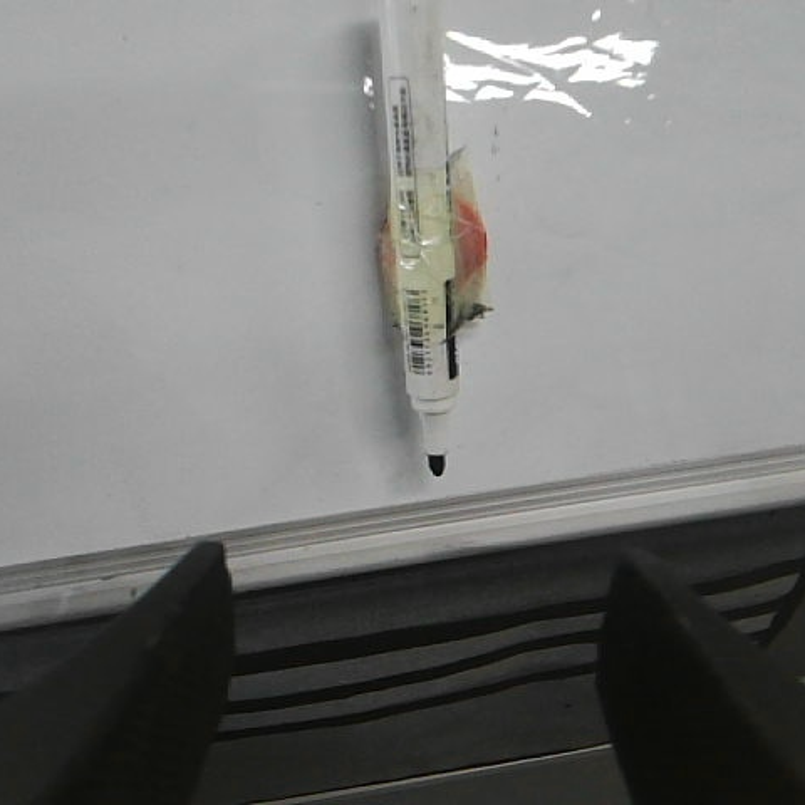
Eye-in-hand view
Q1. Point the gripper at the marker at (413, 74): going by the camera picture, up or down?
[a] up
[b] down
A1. a

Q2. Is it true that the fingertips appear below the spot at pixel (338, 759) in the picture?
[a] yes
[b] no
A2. b

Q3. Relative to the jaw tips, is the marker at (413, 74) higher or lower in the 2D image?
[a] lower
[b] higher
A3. b

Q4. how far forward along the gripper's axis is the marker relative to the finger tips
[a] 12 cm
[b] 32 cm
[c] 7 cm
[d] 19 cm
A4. a

